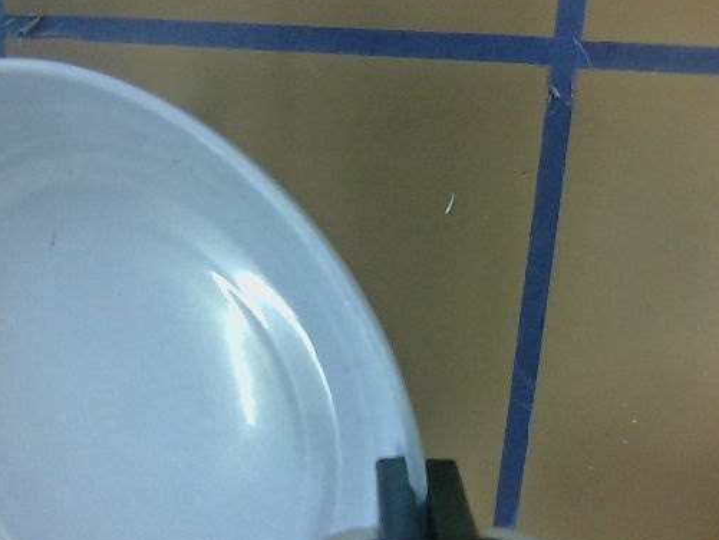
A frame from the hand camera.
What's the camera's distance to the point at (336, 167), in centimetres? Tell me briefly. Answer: The z-distance from the camera to the point at (336, 167) is 27.1 cm.
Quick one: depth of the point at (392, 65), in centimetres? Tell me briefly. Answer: The depth of the point at (392, 65) is 25.8 cm.
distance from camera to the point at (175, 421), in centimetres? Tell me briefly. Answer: Measured from the camera, the point at (175, 421) is 18.3 cm away.
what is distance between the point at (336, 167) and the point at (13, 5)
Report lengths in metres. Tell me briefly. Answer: Going straight from the point at (336, 167) to the point at (13, 5) covers 0.154 m.
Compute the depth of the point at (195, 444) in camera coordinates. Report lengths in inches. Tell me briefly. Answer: Seen from the camera, the point at (195, 444) lies at a depth of 7.2 in.
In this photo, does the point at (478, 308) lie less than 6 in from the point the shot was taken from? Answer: No.
